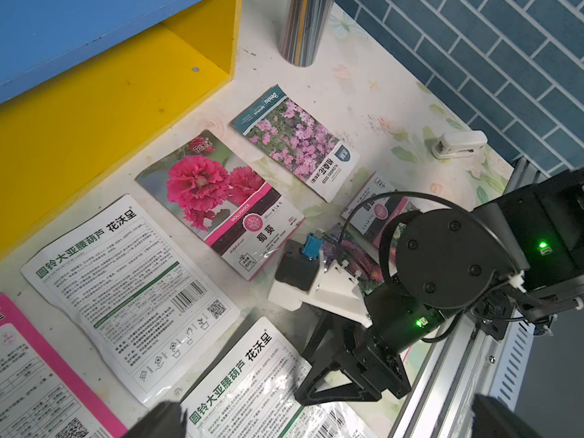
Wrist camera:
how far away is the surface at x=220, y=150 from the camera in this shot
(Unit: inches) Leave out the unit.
16.5

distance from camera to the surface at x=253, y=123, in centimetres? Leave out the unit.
44.9

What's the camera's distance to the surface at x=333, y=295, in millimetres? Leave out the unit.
260

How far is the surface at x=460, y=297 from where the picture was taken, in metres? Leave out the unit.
0.168

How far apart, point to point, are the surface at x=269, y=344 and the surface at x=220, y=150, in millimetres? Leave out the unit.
238

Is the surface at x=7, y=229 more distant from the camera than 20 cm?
Yes

